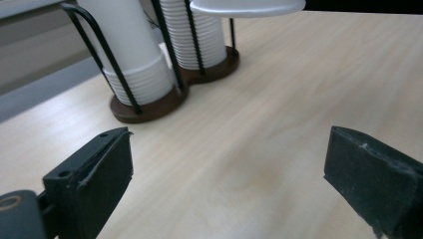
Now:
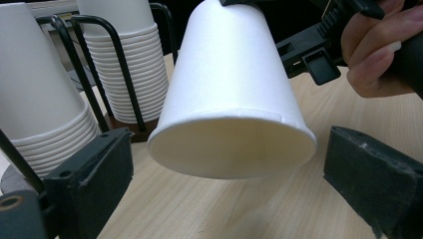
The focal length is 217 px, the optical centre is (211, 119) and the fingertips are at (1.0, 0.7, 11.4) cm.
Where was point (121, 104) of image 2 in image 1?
[186, 52]
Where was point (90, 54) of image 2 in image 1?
[162, 11]
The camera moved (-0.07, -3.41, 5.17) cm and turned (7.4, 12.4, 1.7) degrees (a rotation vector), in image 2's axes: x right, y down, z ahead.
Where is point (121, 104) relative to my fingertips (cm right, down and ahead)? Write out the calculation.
Match in image 1: (186, 52)
Lens distortion: small
With the camera's turn undone = (186, 52) rotated by (-7.4, -12.4, -1.7) degrees = (136, 81)
Parallax in y = 81 - 104 = -23 px
Pixels from centre = 81 - 119 = -38 px
Depth = (focal length · move down - pixels from centre · move ahead) / parallax = (217 · (-3.41) - (-38) · 5.17) / (-23) = (-739.97 - (-196.46)) / (-23) = -543.51 / (-23) = 23.6 cm
Right of the camera = (x - centre x) · depth / focal length = (121 - 211) · 23.6 / 217 = -9.8 cm
Down from the camera = (y - centre y) · depth / focal length = (104 - 119) · 23.6 / 217 = -1.6 cm
Offset = (right, down, depth) - fingertips = (-9.8, -1.6, 23.6) - (1.0, 0.7, 11.4) = (-10.8, -2.3, 12.2) cm
Is that point where the fingertips would close? no
